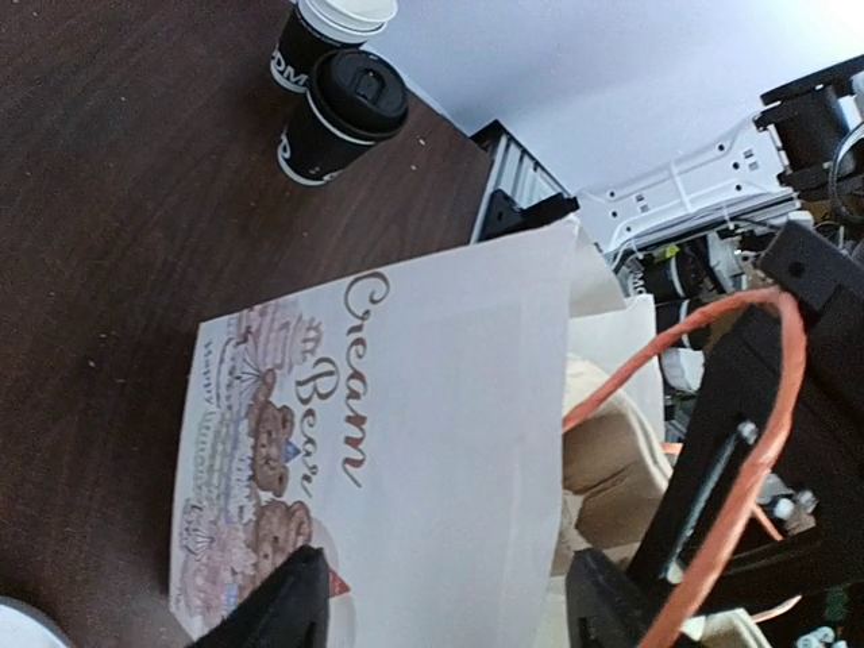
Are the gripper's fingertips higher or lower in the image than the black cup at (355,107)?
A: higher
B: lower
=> B: lower
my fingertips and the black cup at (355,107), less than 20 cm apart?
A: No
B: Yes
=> A: No
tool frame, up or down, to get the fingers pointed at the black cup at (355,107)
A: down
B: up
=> B: up
